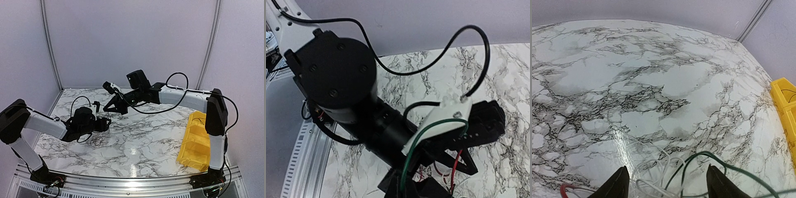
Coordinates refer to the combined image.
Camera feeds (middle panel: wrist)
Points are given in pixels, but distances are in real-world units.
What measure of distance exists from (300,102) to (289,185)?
0.928 feet

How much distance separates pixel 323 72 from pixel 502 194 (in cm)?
31.9

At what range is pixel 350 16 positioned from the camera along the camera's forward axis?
1.673 ft

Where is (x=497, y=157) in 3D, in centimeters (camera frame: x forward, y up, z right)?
(27.3, -11.0, 18.7)

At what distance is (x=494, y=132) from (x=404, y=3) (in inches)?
18.94

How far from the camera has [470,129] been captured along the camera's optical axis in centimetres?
12.0

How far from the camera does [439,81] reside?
0.431 meters

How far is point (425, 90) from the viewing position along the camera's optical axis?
0.420 meters

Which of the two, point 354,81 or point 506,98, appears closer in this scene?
point 354,81

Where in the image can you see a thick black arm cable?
(442, 54)

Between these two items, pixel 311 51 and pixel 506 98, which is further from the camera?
pixel 506 98

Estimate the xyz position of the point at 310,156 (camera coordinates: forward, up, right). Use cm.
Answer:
(37.1, -14.2, -21.6)

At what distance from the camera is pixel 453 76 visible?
0.430m

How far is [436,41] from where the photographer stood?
564 millimetres

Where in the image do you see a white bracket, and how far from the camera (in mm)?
(440, 113), 138 mm

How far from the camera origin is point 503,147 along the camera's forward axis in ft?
0.924

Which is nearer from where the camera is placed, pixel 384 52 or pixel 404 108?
pixel 404 108

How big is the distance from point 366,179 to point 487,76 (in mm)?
376

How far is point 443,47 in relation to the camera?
578 mm
